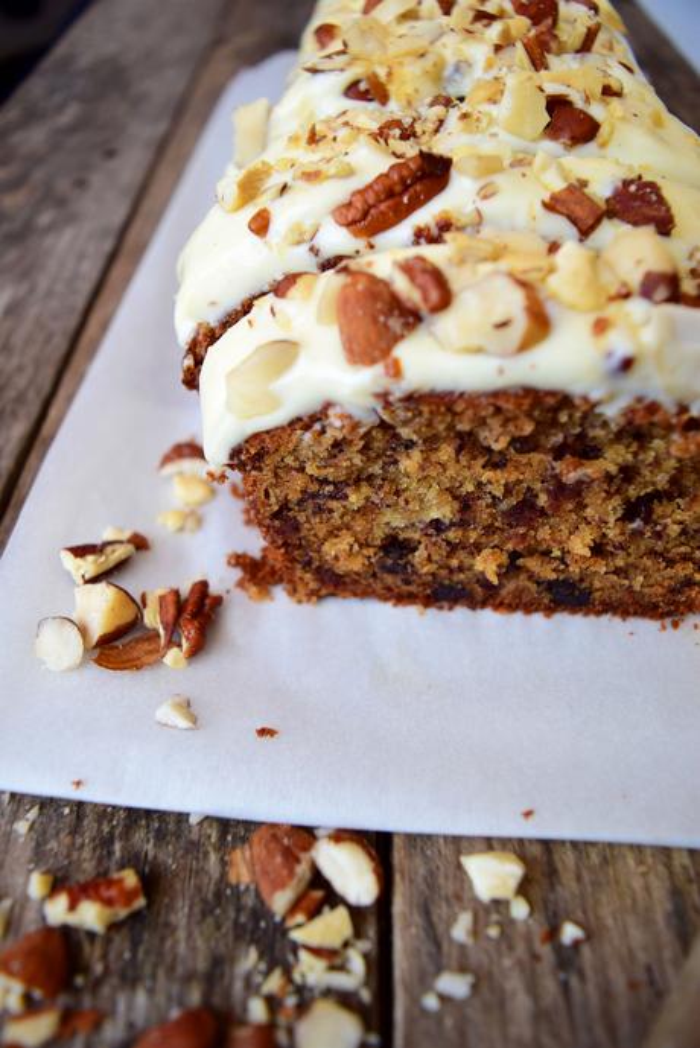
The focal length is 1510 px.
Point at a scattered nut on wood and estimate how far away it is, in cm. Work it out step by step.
Location: (96, 902)
Edges: (44, 916), (142, 890)
Span in pixels = √((142 - 44)² + (916 - 890)²) = 101 px
True span ≈ 1.8 cm
Distance from the camera = focal length · true span / span in pixels = 1510 · 1.8 / 101 = 26.9 cm
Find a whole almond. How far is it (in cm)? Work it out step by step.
Location: (372, 318)
Edges: (364, 273), (378, 362)
Span in pixels = √((378 - 364)² + (362 - 273)²) = 90 px
True span ≈ 1.7 cm
Distance from the camera = focal length · true span / span in pixels = 1510 · 1.7 / 90 = 28.5 cm
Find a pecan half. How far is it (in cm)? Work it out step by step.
Location: (394, 195)
Edges: (343, 225), (451, 160)
Span in pixels = √((451 - 343)² + (225 - 160)²) = 126 px
True span ≈ 2.5 cm
Distance from the camera = focal length · true span / span in pixels = 1510 · 2.5 / 126 = 30.0 cm
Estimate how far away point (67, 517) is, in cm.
34.5
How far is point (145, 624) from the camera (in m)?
0.325
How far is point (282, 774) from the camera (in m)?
0.291
